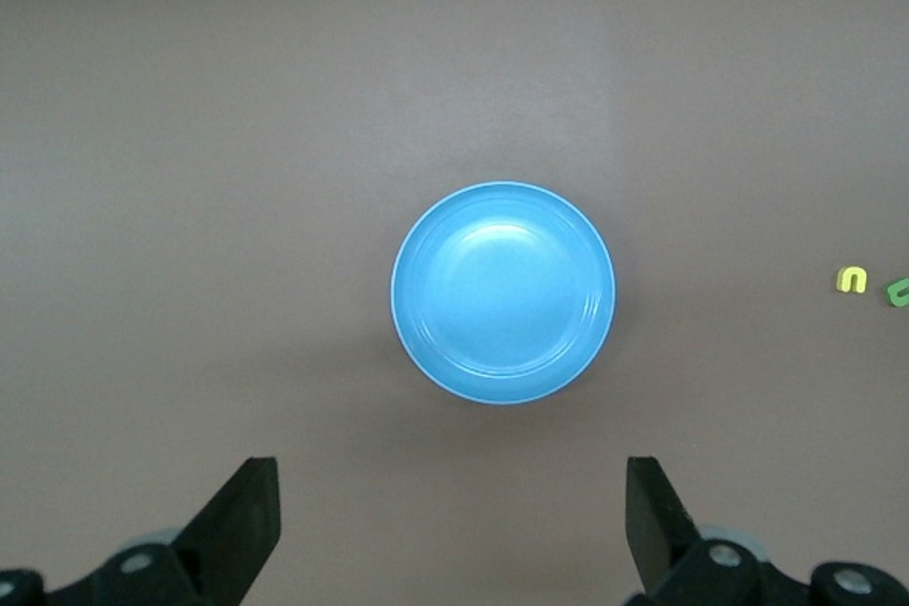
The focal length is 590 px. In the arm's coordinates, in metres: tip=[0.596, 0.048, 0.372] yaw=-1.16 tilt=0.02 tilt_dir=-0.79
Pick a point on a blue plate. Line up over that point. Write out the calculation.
Blue plate: at (503, 274)
Spot straight below the gripper: (475, 282)
Error right in the picture ≈ 0.025 m
Error up in the picture ≈ 0.007 m
Picture right, in the arm's axes = (cos(yaw), sin(yaw)) = (cos(-1.16), sin(-1.16)) = (0.399, -0.917)
Picture up, in the arm's axes = (-sin(yaw), cos(yaw)) = (0.917, 0.399)
Move = error right · picture right + error up · picture up = 0.025 · (0.399, -0.917) + 0.007 · (0.917, 0.399) = (0.016, -0.020) m
Goal = tip + move = (0.596, 0.048) + (0.016, -0.020) = (0.612, 0.028) m
Length of the move = √(0.016² + (-0.020)²) = 0.026 m
Lined up before moving (within 0.02 m)? 0.026 ≥ 0.02, so no
